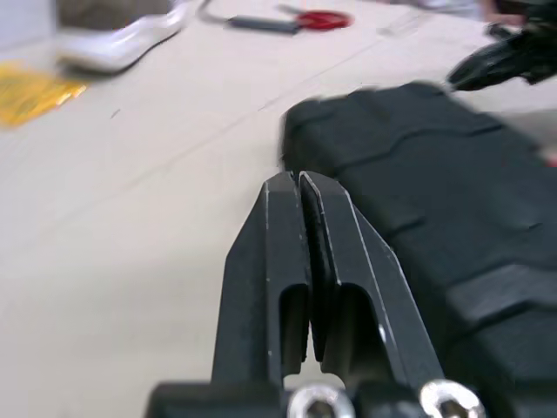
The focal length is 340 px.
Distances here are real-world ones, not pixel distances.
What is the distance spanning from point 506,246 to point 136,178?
23.6 centimetres

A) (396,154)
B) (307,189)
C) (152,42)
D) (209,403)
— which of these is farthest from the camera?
(152,42)

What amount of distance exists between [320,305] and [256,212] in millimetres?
22

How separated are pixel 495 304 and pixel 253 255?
0.107 meters

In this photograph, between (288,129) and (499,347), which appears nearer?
(499,347)

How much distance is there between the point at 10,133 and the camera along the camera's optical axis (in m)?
0.294

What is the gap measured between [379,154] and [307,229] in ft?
0.391

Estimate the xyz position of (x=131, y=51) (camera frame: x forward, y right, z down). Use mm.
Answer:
(375, -163, -172)

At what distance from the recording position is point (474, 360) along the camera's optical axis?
0.120 m

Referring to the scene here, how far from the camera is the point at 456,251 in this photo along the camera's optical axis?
0.448 feet

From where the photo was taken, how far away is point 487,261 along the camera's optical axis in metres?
0.134

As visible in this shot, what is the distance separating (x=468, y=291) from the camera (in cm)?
12.9

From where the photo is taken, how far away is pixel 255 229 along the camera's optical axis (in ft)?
0.221

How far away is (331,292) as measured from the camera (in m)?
0.060

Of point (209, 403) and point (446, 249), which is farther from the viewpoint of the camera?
point (446, 249)

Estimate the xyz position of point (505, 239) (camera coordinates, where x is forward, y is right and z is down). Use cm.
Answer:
(14.0, 9.2, 1.3)

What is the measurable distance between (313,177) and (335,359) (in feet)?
0.139

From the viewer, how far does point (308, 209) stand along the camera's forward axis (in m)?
0.076

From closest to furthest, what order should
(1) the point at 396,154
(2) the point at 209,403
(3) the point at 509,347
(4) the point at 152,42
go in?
(2) the point at 209,403 → (3) the point at 509,347 → (1) the point at 396,154 → (4) the point at 152,42

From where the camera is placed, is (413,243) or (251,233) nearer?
(251,233)

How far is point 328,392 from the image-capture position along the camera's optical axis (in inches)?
2.23

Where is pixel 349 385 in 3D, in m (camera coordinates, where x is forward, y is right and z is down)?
(0.066, 0.013, 0.034)

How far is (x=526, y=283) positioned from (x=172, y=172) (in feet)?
0.752
